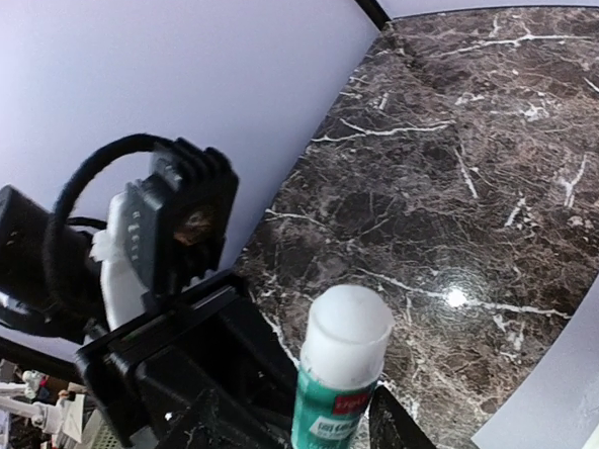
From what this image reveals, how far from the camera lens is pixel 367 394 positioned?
86 millimetres

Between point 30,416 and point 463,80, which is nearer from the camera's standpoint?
point 463,80

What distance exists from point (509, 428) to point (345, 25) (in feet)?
2.509

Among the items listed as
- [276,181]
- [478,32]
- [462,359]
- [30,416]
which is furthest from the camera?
[30,416]

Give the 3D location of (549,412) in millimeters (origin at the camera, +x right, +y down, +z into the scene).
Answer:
(219, 162, 216)

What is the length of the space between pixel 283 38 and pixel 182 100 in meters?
0.234

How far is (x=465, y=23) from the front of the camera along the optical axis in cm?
50.5

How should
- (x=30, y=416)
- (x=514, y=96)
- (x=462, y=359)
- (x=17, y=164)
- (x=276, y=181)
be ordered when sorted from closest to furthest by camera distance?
1. (x=462, y=359)
2. (x=514, y=96)
3. (x=17, y=164)
4. (x=276, y=181)
5. (x=30, y=416)

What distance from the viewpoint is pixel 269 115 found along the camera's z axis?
0.639 metres

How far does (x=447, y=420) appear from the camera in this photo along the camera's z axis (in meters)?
0.280

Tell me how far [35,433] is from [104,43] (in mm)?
3714

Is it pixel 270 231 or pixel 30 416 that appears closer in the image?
pixel 270 231

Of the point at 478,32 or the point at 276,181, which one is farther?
the point at 276,181

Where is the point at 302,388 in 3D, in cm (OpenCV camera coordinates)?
(0.1, 4.6, 9.0)

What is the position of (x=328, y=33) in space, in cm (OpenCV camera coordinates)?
(6.2, -40.3, 65.8)

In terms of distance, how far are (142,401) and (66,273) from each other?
0.079m

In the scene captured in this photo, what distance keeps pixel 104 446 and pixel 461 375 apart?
763 millimetres

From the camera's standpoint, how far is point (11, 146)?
1.328 feet

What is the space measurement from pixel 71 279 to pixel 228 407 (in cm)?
11.0

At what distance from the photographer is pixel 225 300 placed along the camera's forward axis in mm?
163

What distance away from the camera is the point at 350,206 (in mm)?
505

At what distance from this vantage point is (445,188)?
0.407 metres

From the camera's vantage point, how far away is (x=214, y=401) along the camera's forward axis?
0.324 ft
